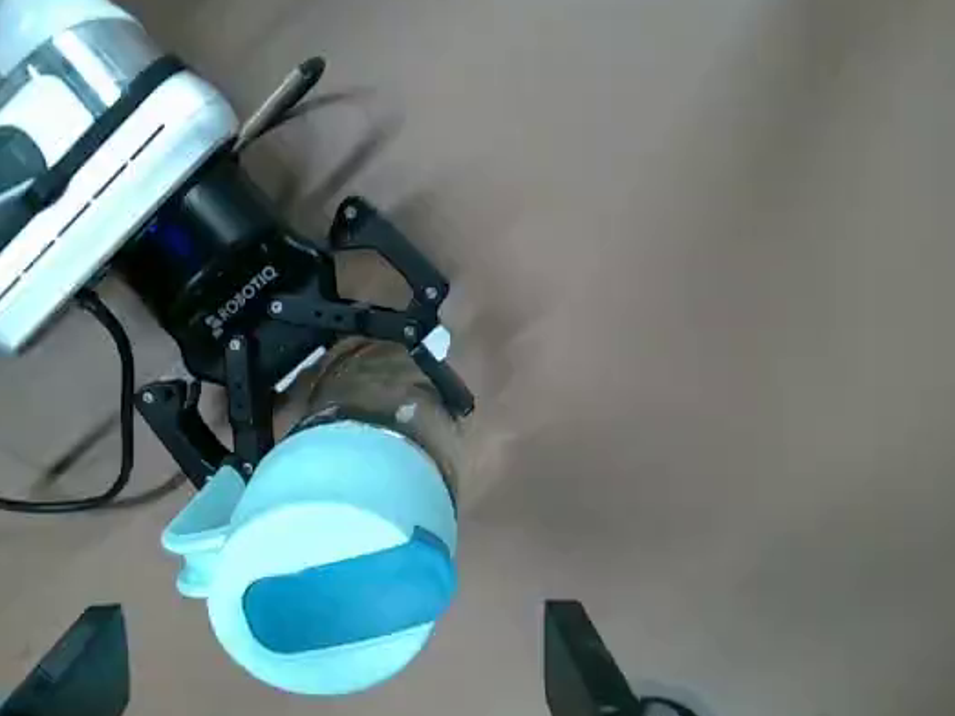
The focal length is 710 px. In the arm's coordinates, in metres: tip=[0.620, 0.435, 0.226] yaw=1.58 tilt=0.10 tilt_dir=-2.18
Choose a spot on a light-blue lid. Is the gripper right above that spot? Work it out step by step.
Light-blue lid: pixel (332, 559)
Where the gripper would land: (352, 574)
Gap right in the image ≈ -0.005 m
Gap up in the image ≈ 0.004 m
Image right, in the arm's axes = (cos(yaw), sin(yaw)) = (cos(1.58), sin(1.58)) = (-0.009, 1.000)
Image up, in the arm's axes = (-sin(yaw), cos(yaw)) = (-1.000, -0.009)
Move = gap right × image right + gap up × image up = -0.005 × (-0.009, 1.000) + 0.004 × (-1.000, -0.009) = (-0.004, -0.005) m
New position = tip + move = (0.620, 0.435) + (-0.004, -0.005) = (0.616, 0.430) m
Length of the move = √((-0.004)² + (-0.005)²) = 0.006 m
Lined up (within 0.02 m)? 0.006 < 0.02, so yes
